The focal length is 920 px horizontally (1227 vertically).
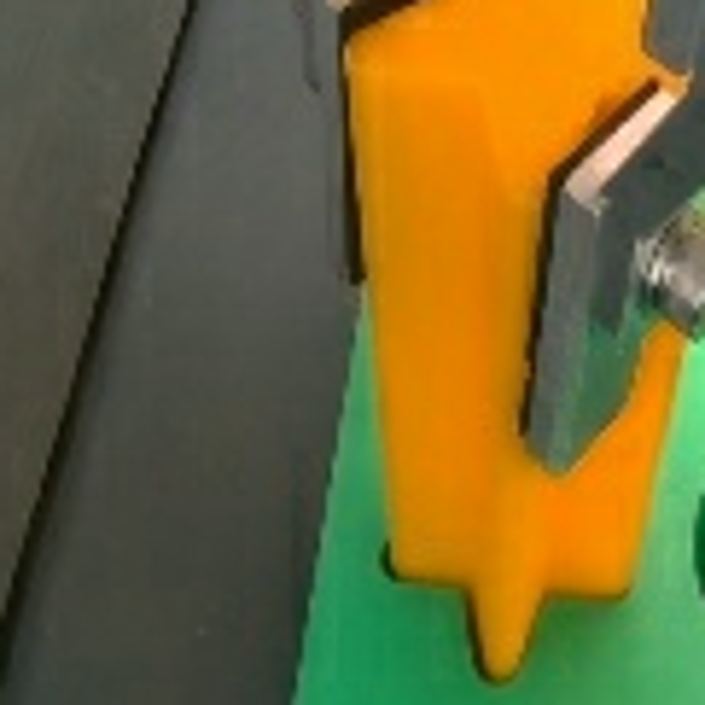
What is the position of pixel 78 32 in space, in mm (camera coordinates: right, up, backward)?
(-102, 89, -363)

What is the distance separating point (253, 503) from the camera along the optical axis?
0.947ft

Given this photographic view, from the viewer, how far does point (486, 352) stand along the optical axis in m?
0.14

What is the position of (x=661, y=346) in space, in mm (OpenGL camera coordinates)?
(49, 1, -144)

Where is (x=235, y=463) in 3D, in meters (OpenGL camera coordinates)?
(-0.037, -0.027, -0.297)

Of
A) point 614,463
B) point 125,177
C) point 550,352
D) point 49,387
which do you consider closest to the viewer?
point 550,352

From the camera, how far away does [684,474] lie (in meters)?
0.20

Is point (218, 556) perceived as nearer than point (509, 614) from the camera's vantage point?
No

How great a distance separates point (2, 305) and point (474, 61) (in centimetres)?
21.9

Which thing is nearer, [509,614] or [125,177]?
[509,614]

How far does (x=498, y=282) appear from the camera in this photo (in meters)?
0.13

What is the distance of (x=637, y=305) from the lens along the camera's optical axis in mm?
120

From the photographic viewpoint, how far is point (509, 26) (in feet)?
0.44

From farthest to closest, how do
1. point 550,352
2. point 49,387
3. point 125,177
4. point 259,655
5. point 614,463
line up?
point 125,177, point 49,387, point 259,655, point 614,463, point 550,352

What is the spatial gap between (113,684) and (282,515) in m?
0.06

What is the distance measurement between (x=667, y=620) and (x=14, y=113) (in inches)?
10.00

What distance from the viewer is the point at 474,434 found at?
6.04 inches

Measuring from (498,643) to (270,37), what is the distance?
27.3cm

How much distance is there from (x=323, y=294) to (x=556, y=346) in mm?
204

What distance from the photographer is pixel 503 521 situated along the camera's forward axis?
16.1 cm

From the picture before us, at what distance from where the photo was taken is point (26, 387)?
0.992 ft

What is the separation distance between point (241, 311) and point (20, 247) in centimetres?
7.4

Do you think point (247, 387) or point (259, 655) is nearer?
point (259, 655)
